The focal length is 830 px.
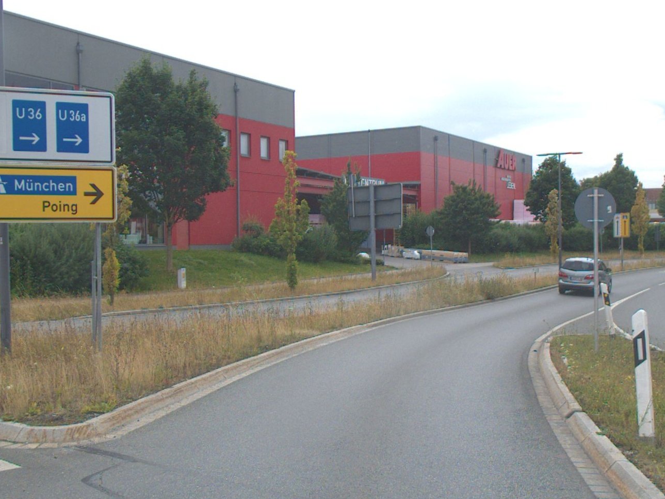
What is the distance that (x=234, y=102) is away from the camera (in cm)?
5440

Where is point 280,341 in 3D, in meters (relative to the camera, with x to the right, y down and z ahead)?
(-0.97, 1.63, 15.58)

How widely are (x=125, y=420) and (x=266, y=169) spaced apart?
164ft

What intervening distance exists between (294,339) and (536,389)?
638cm

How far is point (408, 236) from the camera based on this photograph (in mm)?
73907

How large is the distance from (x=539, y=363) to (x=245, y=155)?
143 ft

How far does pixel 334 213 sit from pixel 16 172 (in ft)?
150

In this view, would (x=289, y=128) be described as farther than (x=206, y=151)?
Yes

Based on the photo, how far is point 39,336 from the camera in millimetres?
14213

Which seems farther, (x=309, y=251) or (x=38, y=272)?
(x=309, y=251)

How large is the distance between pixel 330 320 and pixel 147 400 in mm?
11681

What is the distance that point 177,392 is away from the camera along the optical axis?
31.5 ft

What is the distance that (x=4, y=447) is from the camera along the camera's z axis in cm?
696

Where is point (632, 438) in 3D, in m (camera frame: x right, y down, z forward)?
(2.49, 1.50, 6.93)

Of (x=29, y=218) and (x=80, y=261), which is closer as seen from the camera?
(x=29, y=218)

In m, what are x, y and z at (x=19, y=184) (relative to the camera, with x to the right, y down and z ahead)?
(-3.90, -0.77, 10.36)

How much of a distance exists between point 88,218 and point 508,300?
78.6 ft

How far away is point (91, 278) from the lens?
31.9m

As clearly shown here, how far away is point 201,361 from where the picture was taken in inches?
462

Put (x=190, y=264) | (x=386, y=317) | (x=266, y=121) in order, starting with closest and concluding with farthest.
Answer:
(x=386, y=317) → (x=190, y=264) → (x=266, y=121)

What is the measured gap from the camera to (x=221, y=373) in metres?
11.3

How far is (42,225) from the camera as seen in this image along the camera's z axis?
10740 mm

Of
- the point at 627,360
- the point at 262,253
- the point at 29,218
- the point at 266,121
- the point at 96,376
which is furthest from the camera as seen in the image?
the point at 266,121
